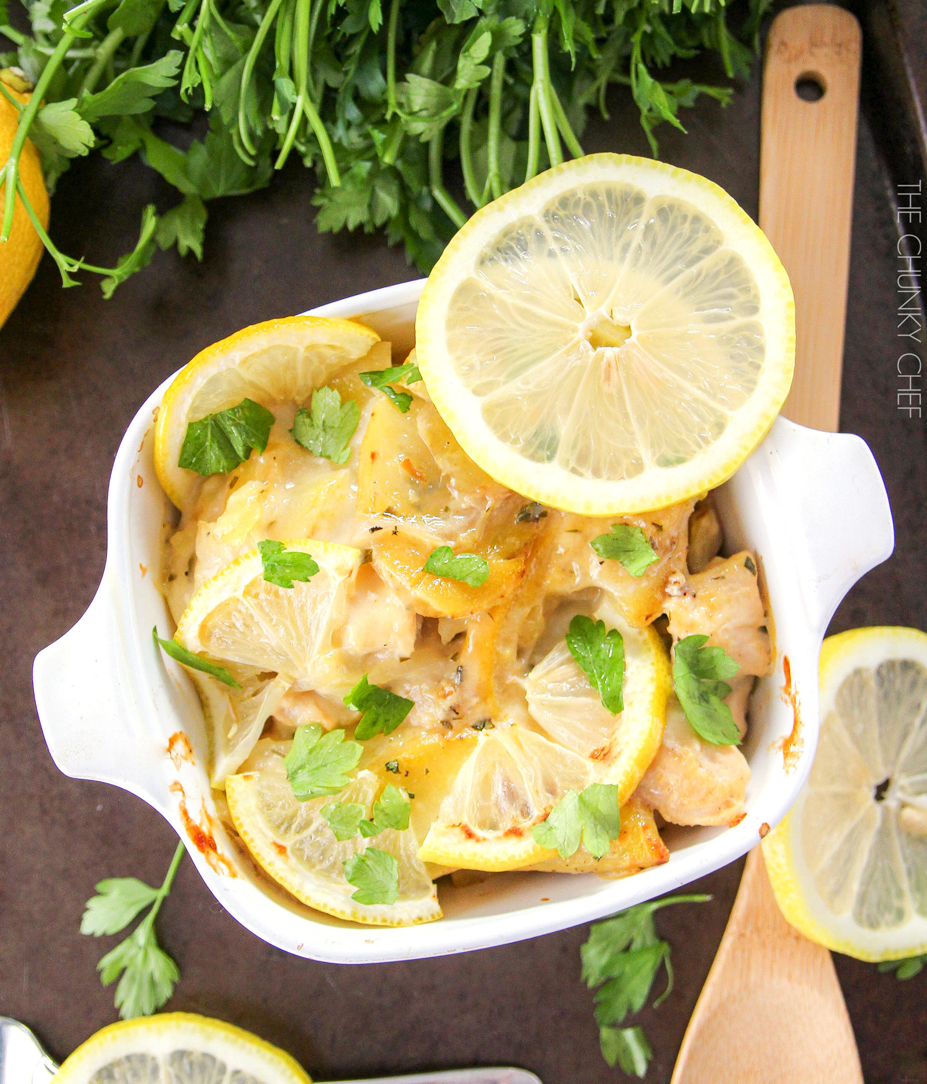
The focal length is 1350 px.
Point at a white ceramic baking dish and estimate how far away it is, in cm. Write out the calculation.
Position in the image: (157, 698)
Edge pixels: (53, 750), (886, 555)
Apparent size = sqrt((886 - 53)^2 + (750 - 555)^2) = 856 px
Actual size ≈ 15.2 cm
Distance = focal length * actual size / apparent size = 1350 * 15.2 / 856 = 24.0 cm
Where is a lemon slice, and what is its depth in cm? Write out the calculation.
Position in the image: (607, 336)
Edge pixels: (419, 355), (792, 317)
Apparent size = sqrt((792 - 419)^2 + (355 - 317)^2) = 375 px
Actual size ≈ 6.6 cm
Distance = focal length * actual size / apparent size = 1350 * 6.6 / 375 = 23.8 cm
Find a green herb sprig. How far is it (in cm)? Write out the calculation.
Position in the image: (139, 945)
Edge pixels: (128, 878), (139, 1015)
Apparent size = sqrt((139 - 128)^2 + (1015 - 878)^2) = 137 px
Actual size ≈ 3.0 cm
Distance = focal length * actual size / apparent size = 1350 * 3.0 / 137 = 29.6 cm
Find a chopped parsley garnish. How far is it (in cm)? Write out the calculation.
Position in the image: (627, 978)
Edge pixels: (614, 1065), (640, 904)
Apparent size = sqrt((640 - 614)^2 + (1065 - 904)^2) = 163 px
Actual size ≈ 3.5 cm
Distance = focal length * actual size / apparent size = 1350 * 3.5 / 163 = 29.0 cm
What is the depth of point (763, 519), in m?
0.24
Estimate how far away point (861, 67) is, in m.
0.29
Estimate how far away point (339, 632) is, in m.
0.24
